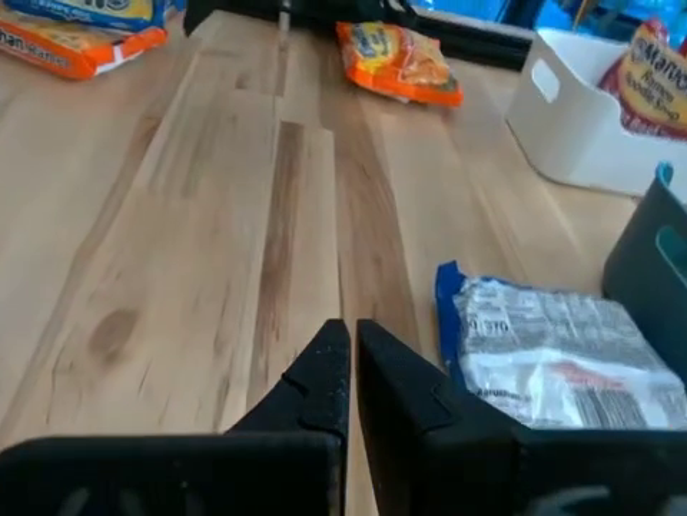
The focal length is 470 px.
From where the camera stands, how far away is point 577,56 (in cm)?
44.6

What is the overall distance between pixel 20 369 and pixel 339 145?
0.27 meters

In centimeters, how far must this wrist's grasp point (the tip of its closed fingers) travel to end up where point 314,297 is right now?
14.7

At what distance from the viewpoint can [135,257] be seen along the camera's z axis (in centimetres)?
24.4

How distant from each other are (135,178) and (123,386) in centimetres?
14.7

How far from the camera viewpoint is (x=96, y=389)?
190mm

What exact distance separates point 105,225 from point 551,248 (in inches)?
11.66

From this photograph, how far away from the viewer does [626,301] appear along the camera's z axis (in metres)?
0.29

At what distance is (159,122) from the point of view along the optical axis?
13.32 inches

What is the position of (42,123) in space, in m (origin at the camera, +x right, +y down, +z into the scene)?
(-0.207, -0.092, 0.304)

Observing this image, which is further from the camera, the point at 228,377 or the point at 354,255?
the point at 354,255

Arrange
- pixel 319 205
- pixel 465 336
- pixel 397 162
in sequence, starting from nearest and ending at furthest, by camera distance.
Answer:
pixel 465 336
pixel 319 205
pixel 397 162

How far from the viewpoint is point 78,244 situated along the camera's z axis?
24.1cm

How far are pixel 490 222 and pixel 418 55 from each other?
0.20m

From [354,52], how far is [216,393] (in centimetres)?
35.0

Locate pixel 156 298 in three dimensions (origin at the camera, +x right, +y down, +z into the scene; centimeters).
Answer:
(-9.5, 2.1, 22.9)

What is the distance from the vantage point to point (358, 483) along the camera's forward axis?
191 millimetres

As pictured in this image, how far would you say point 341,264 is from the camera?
279mm

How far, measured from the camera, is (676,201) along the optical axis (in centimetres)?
25.6

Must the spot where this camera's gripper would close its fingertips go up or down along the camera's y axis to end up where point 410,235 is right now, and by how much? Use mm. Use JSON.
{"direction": "up", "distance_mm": 34}

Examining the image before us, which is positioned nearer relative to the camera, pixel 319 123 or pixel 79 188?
pixel 79 188

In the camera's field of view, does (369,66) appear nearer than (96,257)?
No

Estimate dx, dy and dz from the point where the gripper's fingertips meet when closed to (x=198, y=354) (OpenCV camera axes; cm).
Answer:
(-7.2, 2.6, 10.4)

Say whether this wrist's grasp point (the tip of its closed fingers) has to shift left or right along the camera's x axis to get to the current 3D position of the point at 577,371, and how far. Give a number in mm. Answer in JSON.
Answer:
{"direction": "right", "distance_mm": 104}

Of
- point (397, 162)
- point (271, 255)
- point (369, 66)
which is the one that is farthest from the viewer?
point (369, 66)

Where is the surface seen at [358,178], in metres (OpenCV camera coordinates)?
(0.011, -0.059, 0.347)

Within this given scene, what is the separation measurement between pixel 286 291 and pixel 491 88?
1.315 feet
